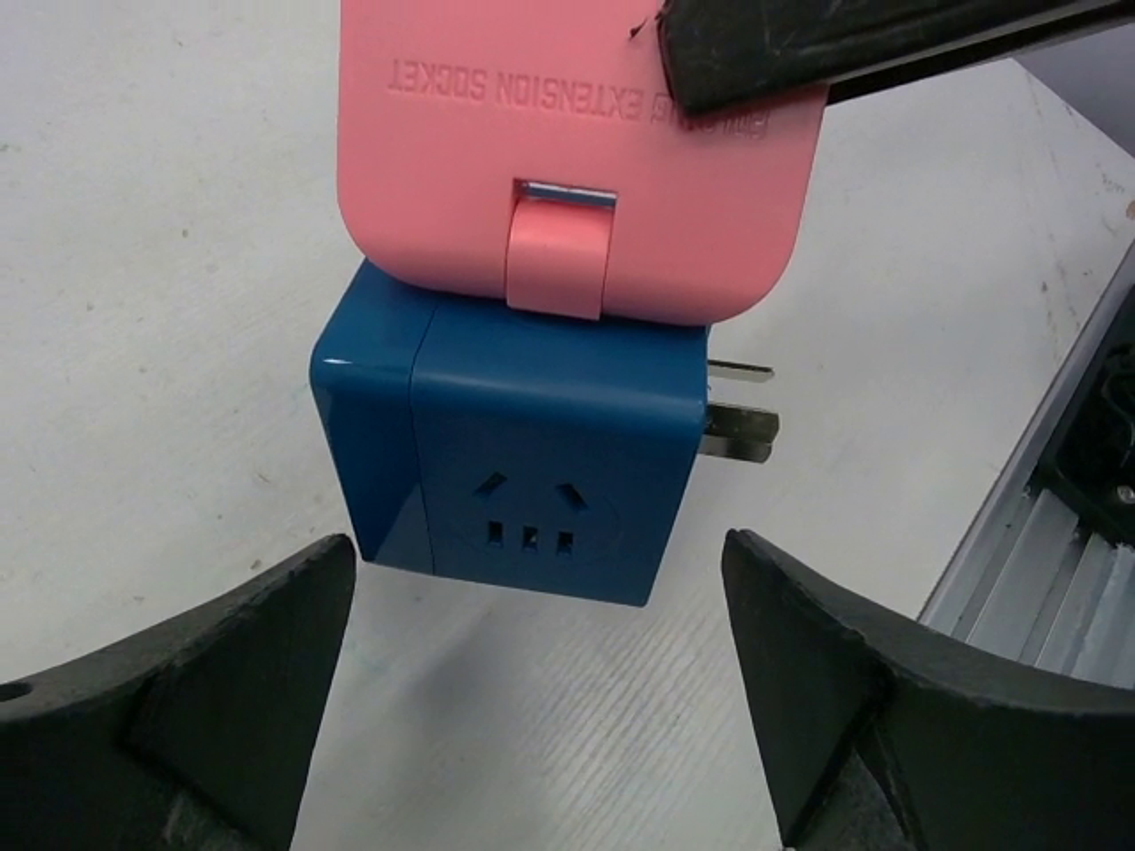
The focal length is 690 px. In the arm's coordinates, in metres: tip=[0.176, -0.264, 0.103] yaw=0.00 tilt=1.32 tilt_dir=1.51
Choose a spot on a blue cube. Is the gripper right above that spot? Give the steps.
Blue cube: at (534, 452)
Going straight down, the gripper lands at: (540, 545)
Gap right in the picture ≈ -0.012 m
Gap up in the picture ≈ -0.002 m
Picture right, in the arm's axes = (cos(yaw), sin(yaw)) = (cos(0.00), sin(0.00)) = (1.000, 0.000)
Picture up, in the arm's axes = (-sin(yaw), cos(yaw)) = (0.000, 1.000)
Move = gap right * picture right + gap up * picture up = -0.012 * (1.000, 0.000) + (-0.002) * (0.000, 1.000) = (-0.012, -0.002) m
Goal = tip + move = (0.176, -0.264) + (-0.012, -0.002) = (0.164, -0.266) m
Distance to move = sqrt((-0.012)^2 + (-0.002)^2) = 0.012 m
Lined up (within 0.02 m)? 0.012 < 0.02, so yes
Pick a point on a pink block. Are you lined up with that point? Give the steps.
Pink block: at (568, 144)
Going straight down, the gripper lands at: (540, 545)
Gap right in the picture ≈ -0.014 m (as if seen from straight overhead; perspective puts the point's pixel right of the landing spot)
Gap up in the picture ≈ 0.029 m
Picture right, in the arm's axes = (cos(yaw), sin(yaw)) = (cos(0.00), sin(0.00)) = (1.000, 0.000)
Picture up, in the arm's axes = (-sin(yaw), cos(yaw)) = (0.000, 1.000)
Move = gap right * picture right + gap up * picture up = -0.014 * (1.000, 0.000) + 0.029 * (0.000, 1.000) = (-0.014, 0.029) m
Goal = tip + move = (0.176, -0.264) + (-0.014, 0.029) = (0.162, -0.235) m
Distance to move = sqrt((-0.014)^2 + 0.029^2) = 0.032 m
Lined up (within 0.02 m)? 0.032 >= 0.02, so no
